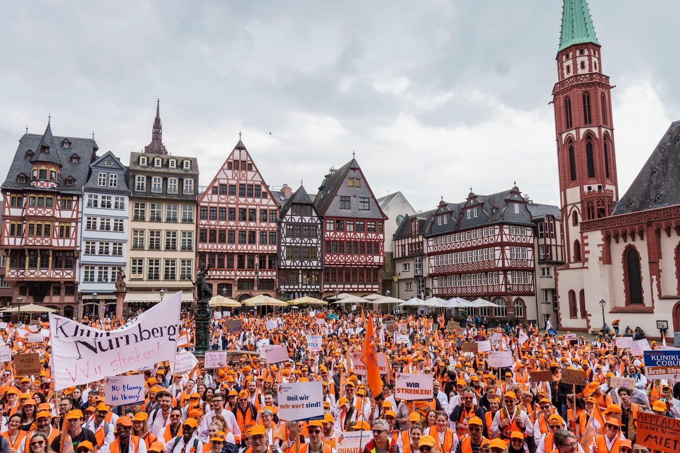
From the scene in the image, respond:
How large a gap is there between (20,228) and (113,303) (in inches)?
367

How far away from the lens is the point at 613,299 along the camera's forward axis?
38.8m

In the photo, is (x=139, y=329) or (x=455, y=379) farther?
(x=455, y=379)

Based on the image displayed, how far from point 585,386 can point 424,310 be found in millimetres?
45345

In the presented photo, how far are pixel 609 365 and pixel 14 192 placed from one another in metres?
44.6

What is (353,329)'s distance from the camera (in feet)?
94.4

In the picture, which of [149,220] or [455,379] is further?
[149,220]

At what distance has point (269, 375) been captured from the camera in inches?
495

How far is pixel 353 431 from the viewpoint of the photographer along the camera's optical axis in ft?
24.9

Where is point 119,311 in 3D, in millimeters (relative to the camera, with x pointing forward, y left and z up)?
(33804, 13485, -5194)

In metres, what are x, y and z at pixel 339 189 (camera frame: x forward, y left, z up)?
(54.77, 0.05, 3.65)

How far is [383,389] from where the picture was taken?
12.7 meters

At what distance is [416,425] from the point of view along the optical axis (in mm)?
7261

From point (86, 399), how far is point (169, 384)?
8.13ft

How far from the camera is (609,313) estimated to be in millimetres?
38217

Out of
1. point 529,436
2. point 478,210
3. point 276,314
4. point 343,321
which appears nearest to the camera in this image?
point 529,436

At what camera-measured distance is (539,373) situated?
11316 millimetres

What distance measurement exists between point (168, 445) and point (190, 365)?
591 centimetres

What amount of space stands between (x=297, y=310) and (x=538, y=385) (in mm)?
36791

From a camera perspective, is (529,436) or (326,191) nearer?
(529,436)

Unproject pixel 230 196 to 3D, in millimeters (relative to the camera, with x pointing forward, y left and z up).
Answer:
(51035, 10131, 2788)

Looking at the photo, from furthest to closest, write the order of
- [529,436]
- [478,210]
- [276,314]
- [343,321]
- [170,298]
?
[478,210], [276,314], [343,321], [170,298], [529,436]

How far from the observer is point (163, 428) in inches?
332
